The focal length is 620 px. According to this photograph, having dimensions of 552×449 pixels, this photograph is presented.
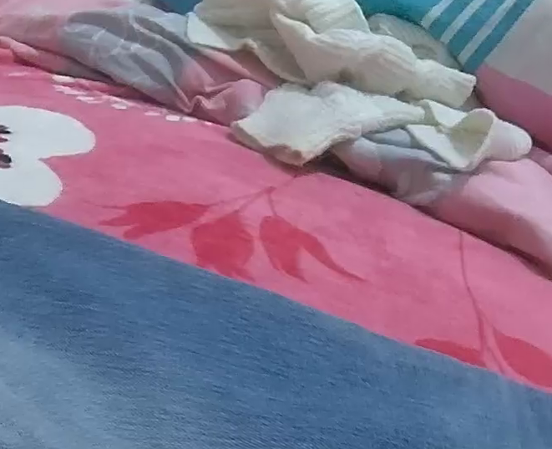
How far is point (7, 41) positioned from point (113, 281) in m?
0.485

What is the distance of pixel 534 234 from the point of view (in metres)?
0.446

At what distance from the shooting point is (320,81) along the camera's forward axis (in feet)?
1.819

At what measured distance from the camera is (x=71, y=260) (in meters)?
0.218

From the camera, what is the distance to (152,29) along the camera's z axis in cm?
57.6

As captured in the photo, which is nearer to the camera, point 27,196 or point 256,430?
point 256,430

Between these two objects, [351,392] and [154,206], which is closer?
[351,392]

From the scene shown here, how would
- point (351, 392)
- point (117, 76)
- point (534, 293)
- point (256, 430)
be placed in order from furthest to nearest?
point (117, 76) → point (534, 293) → point (351, 392) → point (256, 430)

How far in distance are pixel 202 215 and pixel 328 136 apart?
178 millimetres

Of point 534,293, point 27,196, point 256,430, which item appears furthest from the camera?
point 534,293

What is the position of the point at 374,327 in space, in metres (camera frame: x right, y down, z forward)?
(0.046, 0.048, 0.291)

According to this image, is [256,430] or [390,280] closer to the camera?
[256,430]

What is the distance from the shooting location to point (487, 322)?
340 mm

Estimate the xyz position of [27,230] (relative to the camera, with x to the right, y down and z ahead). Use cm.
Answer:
(-9.4, 0.0, 22.5)

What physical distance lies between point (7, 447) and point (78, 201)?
0.211 meters

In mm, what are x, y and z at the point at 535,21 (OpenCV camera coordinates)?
(256, -215, 577)

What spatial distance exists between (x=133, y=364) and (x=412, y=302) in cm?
18.7

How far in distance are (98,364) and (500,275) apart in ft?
1.034

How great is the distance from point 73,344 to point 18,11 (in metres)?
0.551

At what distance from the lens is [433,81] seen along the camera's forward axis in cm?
56.1

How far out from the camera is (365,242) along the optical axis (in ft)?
1.275

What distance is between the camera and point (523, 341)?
330mm

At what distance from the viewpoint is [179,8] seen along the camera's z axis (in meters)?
0.790
